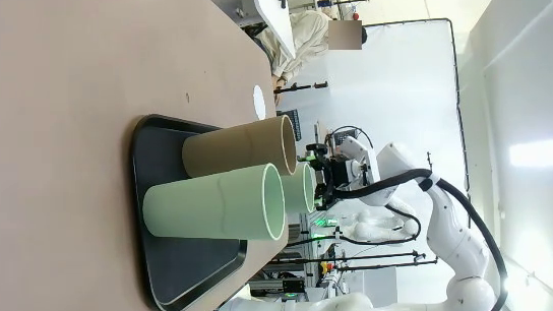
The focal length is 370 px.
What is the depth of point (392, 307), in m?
0.86
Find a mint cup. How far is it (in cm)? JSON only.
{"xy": [237, 203], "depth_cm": 38.5}
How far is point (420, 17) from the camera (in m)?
4.00
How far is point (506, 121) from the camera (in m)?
2.82
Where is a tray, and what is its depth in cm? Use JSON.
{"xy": [181, 267], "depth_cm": 50.8}
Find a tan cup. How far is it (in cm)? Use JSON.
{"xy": [259, 142], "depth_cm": 48.7}
